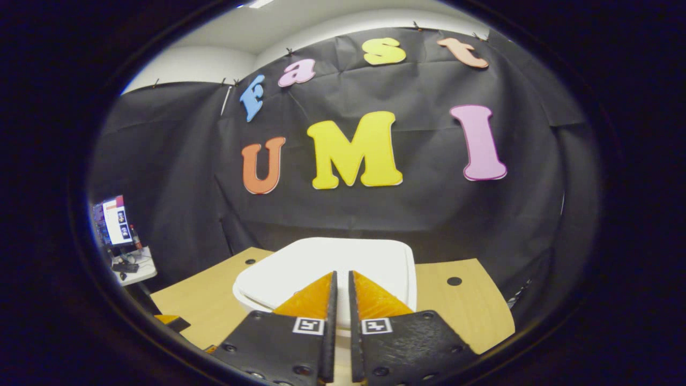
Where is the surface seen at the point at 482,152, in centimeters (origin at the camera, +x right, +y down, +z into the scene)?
(44.1, -17.3, 39.4)

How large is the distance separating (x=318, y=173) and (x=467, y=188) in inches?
21.31

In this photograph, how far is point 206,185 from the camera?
807 millimetres

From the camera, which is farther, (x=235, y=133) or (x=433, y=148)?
(x=235, y=133)

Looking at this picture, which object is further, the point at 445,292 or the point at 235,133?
the point at 235,133

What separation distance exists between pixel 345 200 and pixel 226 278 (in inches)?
25.15

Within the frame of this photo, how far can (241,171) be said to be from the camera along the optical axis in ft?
2.654

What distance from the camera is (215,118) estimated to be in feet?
2.610

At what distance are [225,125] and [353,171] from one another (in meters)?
0.959

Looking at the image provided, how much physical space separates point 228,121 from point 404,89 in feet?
3.449

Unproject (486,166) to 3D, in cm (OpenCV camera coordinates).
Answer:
(45.5, -12.2, 39.6)

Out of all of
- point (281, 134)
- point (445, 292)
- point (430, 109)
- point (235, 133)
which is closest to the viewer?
point (445, 292)

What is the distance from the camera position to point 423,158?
19.58 inches

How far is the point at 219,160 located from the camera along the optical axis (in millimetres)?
839

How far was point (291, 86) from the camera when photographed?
64.9cm

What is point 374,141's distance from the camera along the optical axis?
0.553m

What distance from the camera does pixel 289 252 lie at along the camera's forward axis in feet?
0.830

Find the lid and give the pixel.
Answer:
(321, 257)
